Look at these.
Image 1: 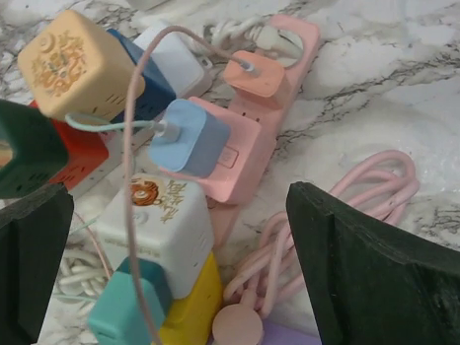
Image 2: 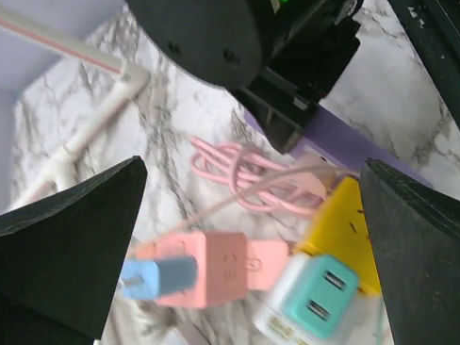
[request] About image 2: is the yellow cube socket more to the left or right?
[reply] right
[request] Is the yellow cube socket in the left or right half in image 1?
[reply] left
